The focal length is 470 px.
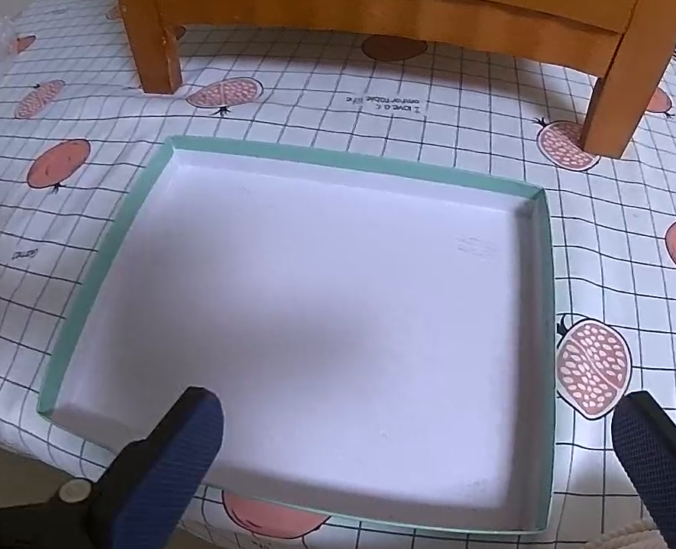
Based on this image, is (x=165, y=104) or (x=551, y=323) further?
(x=165, y=104)

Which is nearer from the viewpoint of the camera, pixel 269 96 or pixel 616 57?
pixel 616 57

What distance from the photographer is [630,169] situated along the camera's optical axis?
358mm

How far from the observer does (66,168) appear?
0.363 metres

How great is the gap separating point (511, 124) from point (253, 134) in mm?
228

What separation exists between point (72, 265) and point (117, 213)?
0.054 meters

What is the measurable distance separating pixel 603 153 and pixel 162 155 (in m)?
0.373

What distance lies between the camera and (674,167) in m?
0.363

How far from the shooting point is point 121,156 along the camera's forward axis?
1.208 feet

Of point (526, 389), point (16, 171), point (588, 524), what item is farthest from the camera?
point (16, 171)

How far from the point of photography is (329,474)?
23.0 centimetres

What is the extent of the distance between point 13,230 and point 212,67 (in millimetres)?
253

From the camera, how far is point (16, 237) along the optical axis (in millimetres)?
321

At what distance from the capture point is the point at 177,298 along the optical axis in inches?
11.38

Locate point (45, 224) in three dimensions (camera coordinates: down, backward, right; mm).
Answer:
(-37, -329, -242)

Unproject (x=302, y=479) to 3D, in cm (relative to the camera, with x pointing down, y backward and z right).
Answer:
(10.7, -22.9, -2.1)

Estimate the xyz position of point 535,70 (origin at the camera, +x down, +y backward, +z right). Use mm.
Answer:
(-225, -445, 212)

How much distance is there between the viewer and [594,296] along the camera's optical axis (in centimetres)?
28.4

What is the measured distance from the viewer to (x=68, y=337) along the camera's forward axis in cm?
26.6

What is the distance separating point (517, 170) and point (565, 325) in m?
0.141

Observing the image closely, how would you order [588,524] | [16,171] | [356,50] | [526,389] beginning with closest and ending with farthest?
1. [588,524]
2. [526,389]
3. [16,171]
4. [356,50]

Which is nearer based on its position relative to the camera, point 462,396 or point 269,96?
point 462,396

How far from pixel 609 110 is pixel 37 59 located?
66.9 centimetres
